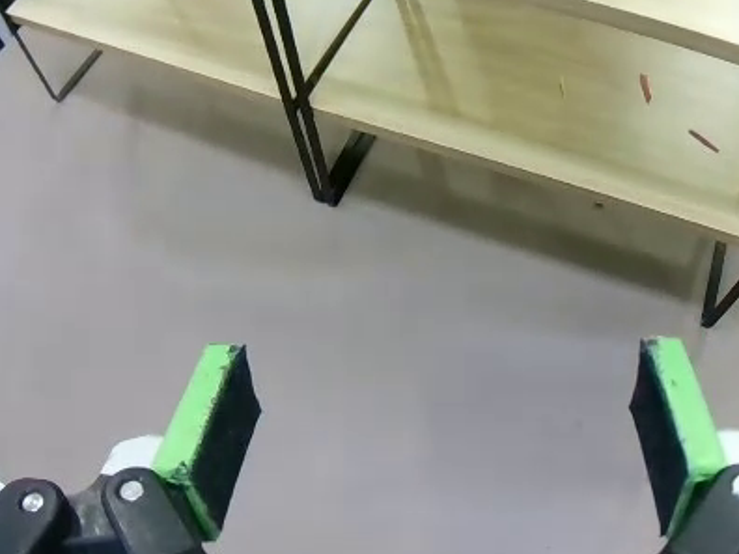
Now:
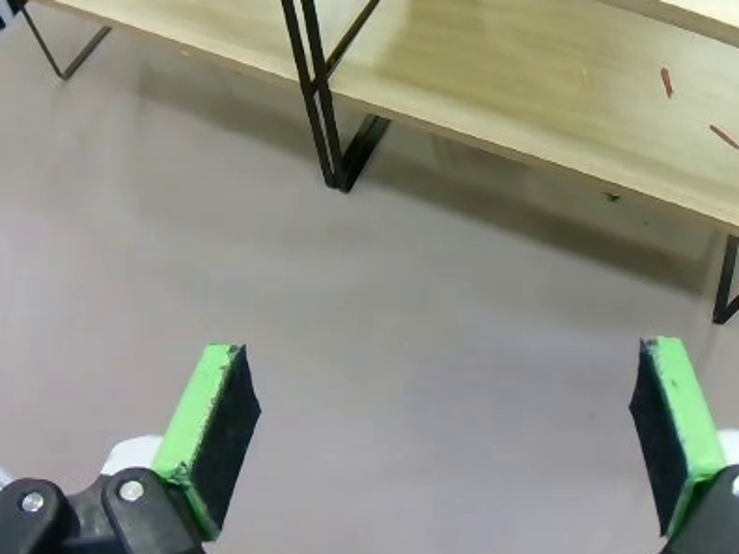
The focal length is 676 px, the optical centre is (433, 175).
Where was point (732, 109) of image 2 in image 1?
[713, 113]
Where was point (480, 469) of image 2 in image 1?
[470, 477]
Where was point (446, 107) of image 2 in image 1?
[426, 120]
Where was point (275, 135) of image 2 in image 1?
[263, 151]
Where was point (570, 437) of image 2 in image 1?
[559, 444]
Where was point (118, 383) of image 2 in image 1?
[115, 398]
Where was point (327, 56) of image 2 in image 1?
[307, 74]
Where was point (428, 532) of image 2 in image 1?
[419, 540]
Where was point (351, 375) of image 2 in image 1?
[342, 387]
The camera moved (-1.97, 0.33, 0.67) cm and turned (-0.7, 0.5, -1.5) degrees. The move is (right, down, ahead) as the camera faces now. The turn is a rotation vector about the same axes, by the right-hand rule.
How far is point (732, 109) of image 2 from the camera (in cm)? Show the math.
Match in image 1: (713, 113)
Lens distortion: too large to triangulate
Estimated depth ≈ 53.4 cm
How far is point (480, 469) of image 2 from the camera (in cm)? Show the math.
Match in image 1: (470, 477)
Lens distortion: too large to triangulate
Estimated depth ≈ 53.4 cm
